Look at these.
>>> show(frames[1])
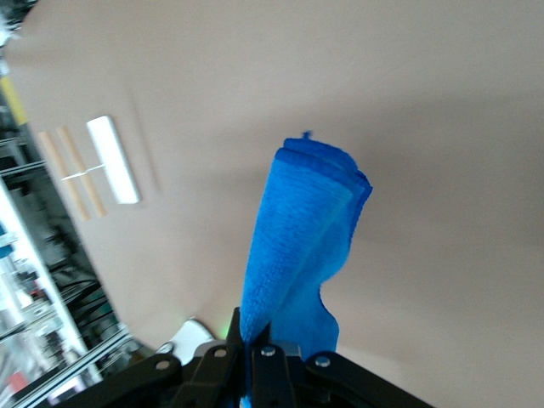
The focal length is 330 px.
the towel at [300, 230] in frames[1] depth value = 135mm
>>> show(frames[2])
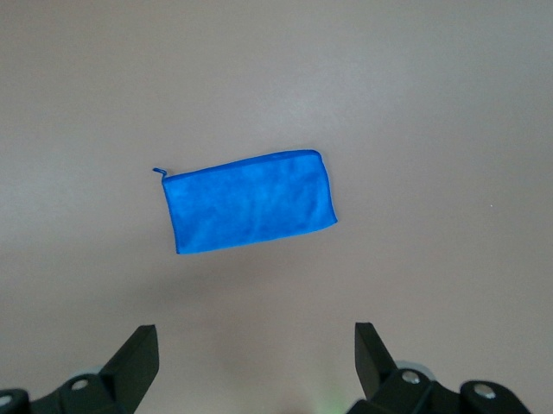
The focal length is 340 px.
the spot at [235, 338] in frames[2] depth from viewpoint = 650mm
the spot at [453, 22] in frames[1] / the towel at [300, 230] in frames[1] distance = 334mm
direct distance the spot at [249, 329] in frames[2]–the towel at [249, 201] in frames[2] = 251mm
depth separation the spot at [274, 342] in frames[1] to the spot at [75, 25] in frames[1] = 633mm
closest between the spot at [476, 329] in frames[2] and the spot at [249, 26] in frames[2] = The spot at [249, 26] in frames[2]
